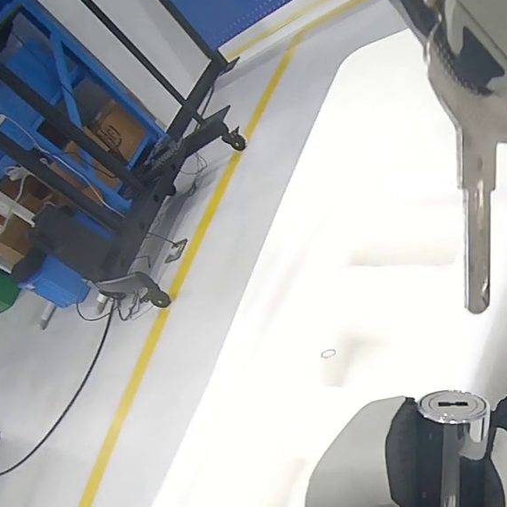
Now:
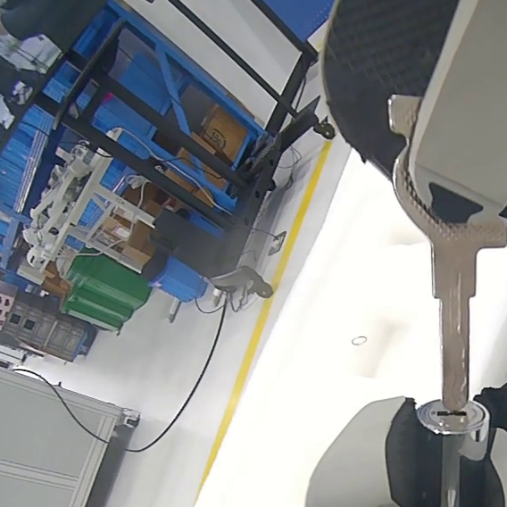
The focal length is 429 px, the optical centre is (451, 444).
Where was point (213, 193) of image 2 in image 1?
[104, 192]
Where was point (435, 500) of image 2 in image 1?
moved
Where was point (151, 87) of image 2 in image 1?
[41, 76]
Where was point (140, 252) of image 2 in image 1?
[12, 249]
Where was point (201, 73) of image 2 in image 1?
[99, 67]
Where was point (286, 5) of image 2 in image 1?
[197, 13]
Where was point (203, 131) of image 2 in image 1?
[96, 127]
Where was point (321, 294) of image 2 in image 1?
[279, 306]
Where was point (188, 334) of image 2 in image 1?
[65, 343]
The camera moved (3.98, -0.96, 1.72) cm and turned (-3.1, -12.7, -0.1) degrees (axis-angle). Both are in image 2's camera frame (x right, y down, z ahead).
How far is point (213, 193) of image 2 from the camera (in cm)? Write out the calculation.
In image 1: (104, 192)
Lens distortion: too large to triangulate
Depth ≈ 232.1 cm
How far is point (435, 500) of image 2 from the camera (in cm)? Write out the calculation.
In image 1: it moved, so can't triangulate
Depth ≈ 11.6 cm
